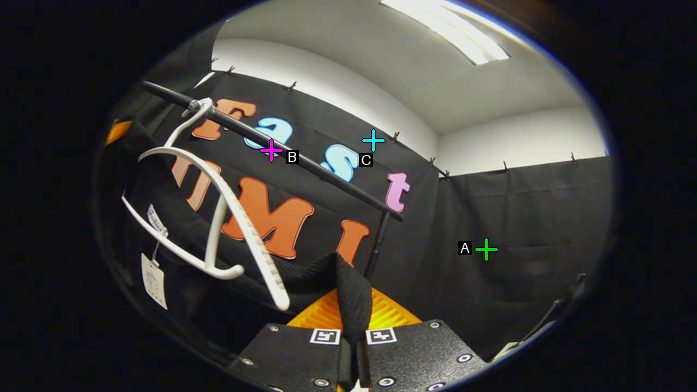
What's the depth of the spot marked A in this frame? 78.8 centimetres.
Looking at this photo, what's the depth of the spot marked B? 21.9 centimetres.
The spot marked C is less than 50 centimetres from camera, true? No.
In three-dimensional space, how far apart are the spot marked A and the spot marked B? 119.1 centimetres.
